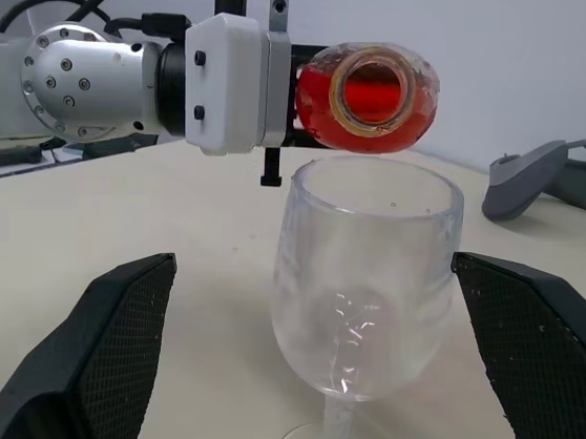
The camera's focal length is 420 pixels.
farther from camera (point (x=262, y=74) vs point (x=158, y=242)) = point (x=158, y=242)
depth to point (x=36, y=359) = 5.8 centimeters
foreground pick, point (x=122, y=108) vs point (x=132, y=391) = point (x=132, y=391)
lens-to-point (x=252, y=105) distance = 17.5 centimeters
depth to point (x=530, y=375) = 7.4 centimeters
